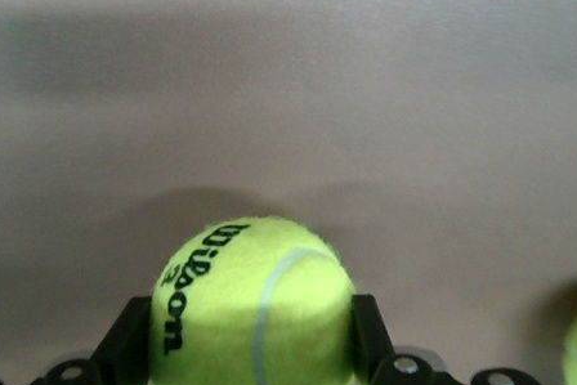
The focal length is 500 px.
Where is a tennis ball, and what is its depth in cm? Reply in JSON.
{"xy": [251, 362], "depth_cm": 12.2}
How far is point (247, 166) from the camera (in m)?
0.19
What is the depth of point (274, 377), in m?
0.12
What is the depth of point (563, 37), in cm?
18.6
